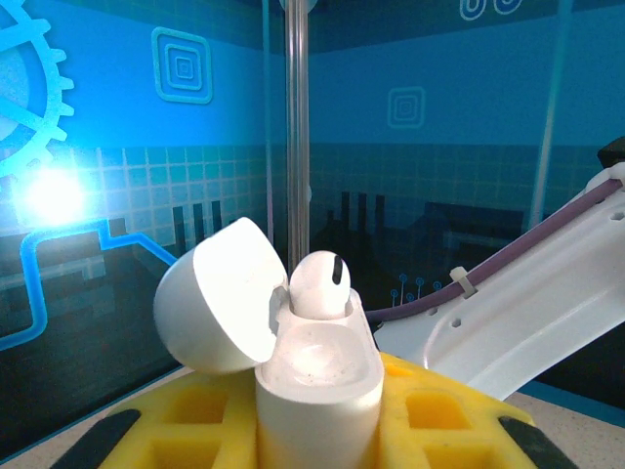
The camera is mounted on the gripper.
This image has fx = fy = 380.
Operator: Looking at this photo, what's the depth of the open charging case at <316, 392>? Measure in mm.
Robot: 57 mm
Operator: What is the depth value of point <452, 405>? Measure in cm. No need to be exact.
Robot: 6 cm
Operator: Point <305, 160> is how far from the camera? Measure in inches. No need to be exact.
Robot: 34 in
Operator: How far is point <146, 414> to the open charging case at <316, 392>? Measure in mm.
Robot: 28 mm
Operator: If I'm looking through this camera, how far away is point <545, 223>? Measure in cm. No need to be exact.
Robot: 21 cm
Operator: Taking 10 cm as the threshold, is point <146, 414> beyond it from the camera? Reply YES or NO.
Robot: NO
